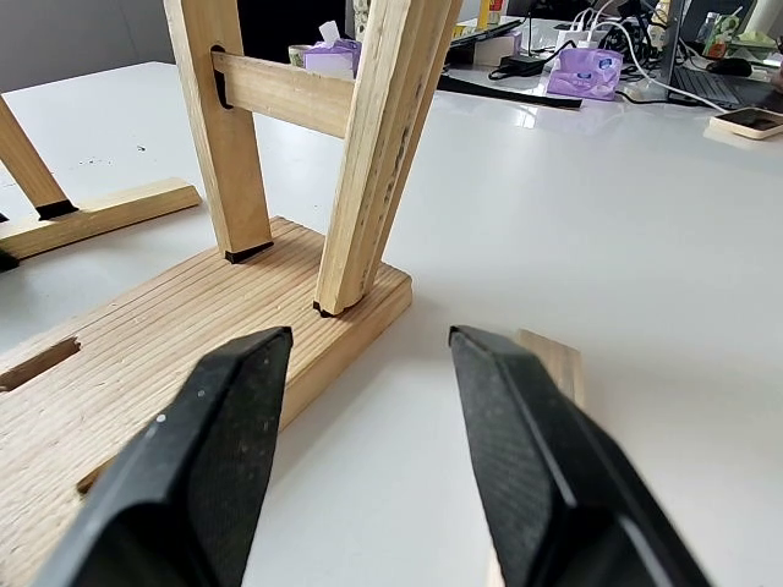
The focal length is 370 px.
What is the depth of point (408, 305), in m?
0.246
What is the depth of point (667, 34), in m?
0.666
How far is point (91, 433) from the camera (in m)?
0.152
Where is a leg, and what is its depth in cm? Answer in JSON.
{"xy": [202, 25], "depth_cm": 18.4}
